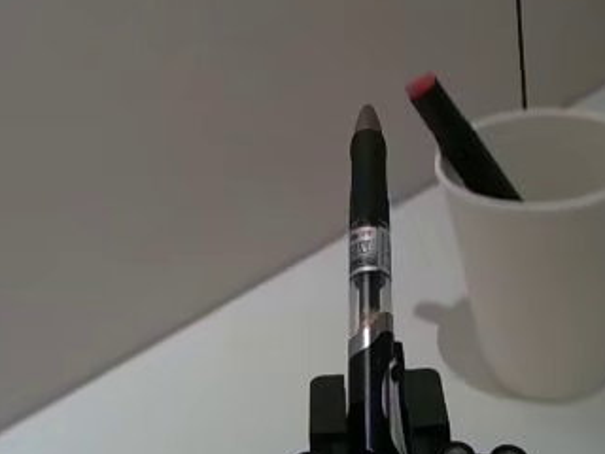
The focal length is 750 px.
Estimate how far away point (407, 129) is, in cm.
50.5
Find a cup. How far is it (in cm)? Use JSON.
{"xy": [543, 256], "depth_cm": 29.1}
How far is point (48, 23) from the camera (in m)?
0.34
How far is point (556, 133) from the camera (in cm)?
34.8
